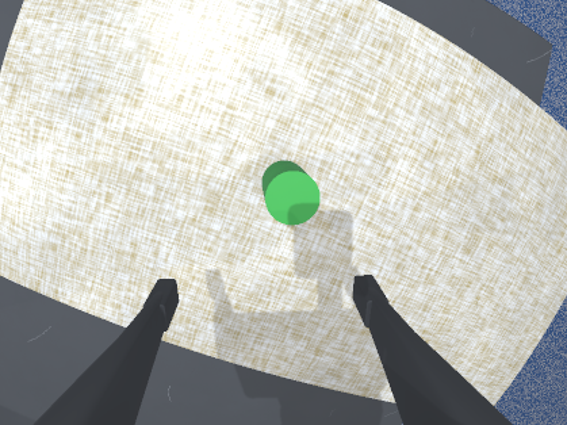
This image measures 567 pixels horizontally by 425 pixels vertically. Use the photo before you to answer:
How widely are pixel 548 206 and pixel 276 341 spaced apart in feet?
0.843

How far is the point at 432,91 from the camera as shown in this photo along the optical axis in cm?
23.9

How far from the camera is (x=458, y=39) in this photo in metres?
0.233

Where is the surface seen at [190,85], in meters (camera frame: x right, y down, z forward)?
(-0.058, -0.081, 0.225)

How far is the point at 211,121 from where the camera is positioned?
9.12 inches

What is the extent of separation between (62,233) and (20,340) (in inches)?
4.73

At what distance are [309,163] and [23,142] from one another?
20.1 centimetres

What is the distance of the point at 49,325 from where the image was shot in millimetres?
258

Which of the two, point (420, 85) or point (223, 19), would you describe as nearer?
point (223, 19)

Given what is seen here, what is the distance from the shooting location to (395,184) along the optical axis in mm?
253

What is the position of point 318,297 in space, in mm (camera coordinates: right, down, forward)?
(26, 61, 269)

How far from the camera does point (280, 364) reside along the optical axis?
0.282 metres

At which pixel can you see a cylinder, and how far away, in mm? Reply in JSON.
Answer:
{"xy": [290, 192], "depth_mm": 199}

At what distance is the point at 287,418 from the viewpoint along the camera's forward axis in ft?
0.989

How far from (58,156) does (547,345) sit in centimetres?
207.7

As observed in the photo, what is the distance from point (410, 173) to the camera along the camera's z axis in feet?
0.828
